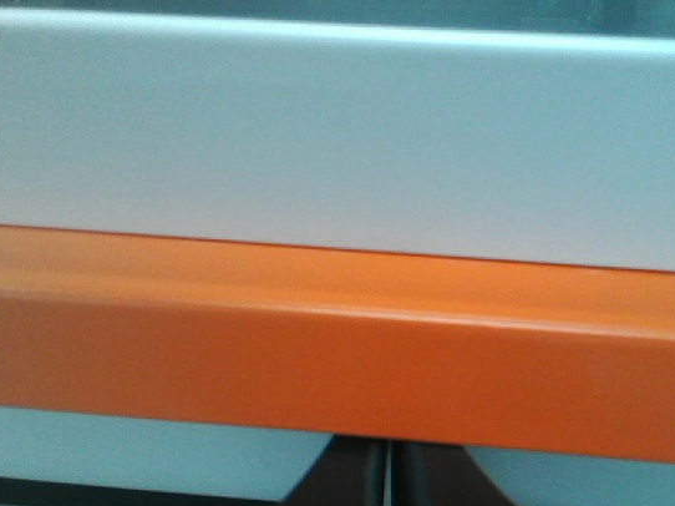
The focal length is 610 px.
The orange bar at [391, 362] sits 4 centimeters from the gripper's fingertips.
